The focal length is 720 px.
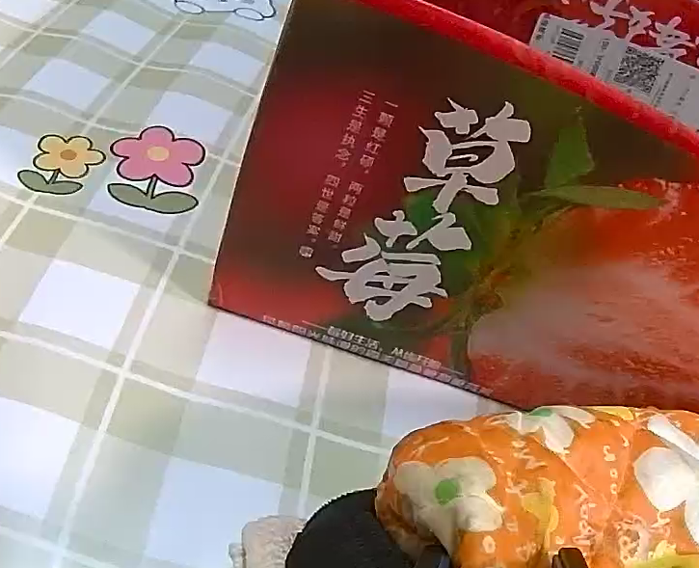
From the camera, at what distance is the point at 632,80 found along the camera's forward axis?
1.288 feet

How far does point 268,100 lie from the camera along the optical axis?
0.202 metres

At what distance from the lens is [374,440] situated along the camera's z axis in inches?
9.47

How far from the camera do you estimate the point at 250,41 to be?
1.336 feet

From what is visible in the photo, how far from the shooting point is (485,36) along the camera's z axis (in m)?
0.179

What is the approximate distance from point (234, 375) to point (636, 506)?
0.137 m

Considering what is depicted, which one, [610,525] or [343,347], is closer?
[610,525]

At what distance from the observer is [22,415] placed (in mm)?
206

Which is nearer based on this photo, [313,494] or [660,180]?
[660,180]

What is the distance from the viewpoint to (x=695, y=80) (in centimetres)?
38.4

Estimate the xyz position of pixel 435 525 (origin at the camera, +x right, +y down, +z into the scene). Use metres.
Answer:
(0.018, 0.052, 0.149)

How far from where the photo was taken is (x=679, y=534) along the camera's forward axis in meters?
0.160

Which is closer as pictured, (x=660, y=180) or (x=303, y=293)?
(x=660, y=180)

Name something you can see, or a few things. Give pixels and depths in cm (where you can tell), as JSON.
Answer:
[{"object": "beige towel", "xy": [264, 562]}, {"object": "red strawberry box", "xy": [605, 282], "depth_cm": 22.0}]

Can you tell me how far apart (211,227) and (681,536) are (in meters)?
0.208

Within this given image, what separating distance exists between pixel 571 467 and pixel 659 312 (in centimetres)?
8.4

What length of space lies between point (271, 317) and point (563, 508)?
0.133 meters

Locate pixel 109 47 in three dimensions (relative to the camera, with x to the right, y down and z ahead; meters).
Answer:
(-0.132, -0.128, 0.360)
